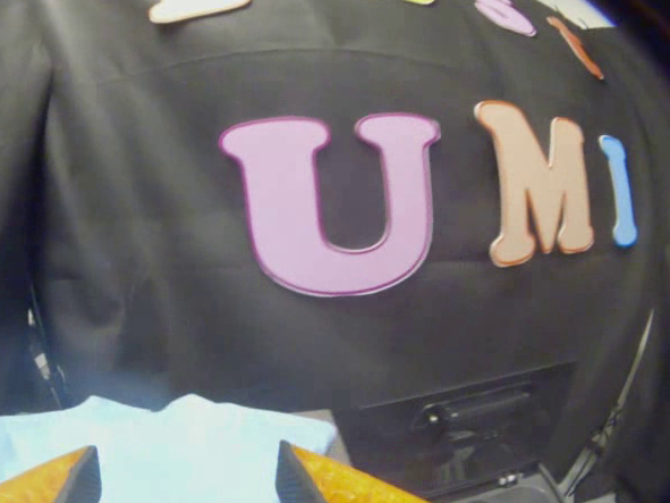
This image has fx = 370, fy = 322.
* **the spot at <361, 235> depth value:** 540 mm
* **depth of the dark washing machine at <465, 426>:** 392 mm
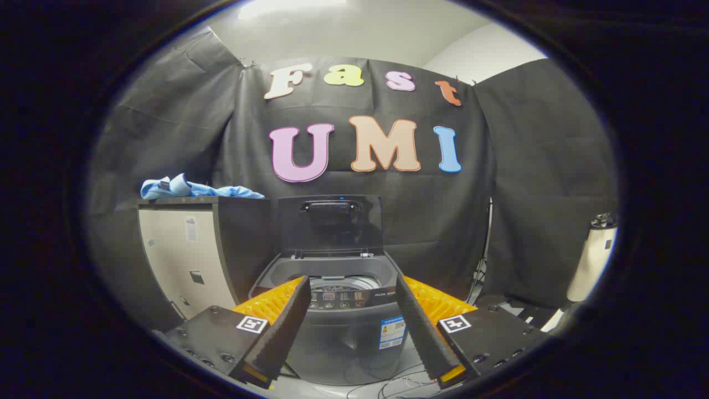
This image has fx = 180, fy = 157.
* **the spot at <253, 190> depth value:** 734 mm
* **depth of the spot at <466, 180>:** 851 mm
